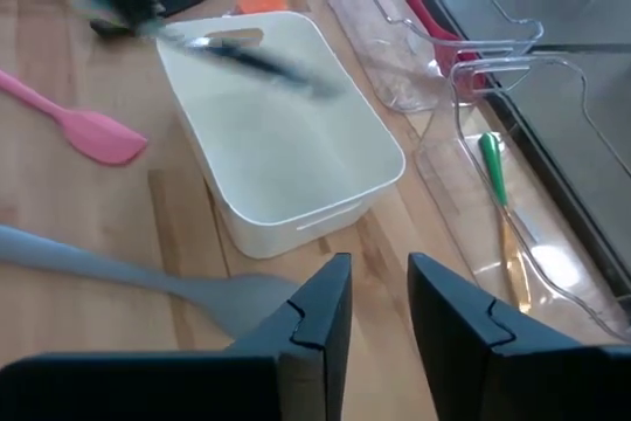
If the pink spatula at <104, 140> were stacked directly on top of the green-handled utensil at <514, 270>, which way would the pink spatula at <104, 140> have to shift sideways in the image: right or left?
right
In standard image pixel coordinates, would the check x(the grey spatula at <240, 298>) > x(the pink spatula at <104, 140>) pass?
yes
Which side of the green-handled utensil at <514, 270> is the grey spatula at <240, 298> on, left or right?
left
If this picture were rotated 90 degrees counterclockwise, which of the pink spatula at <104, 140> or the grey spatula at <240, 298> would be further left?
the pink spatula
